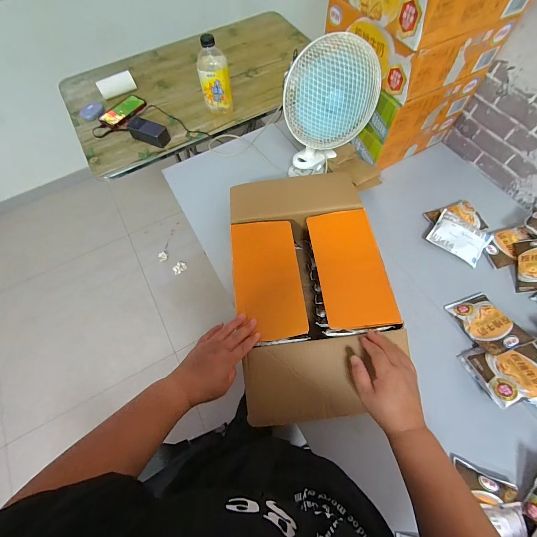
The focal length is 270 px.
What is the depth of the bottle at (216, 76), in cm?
87.7
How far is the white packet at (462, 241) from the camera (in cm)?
68.2
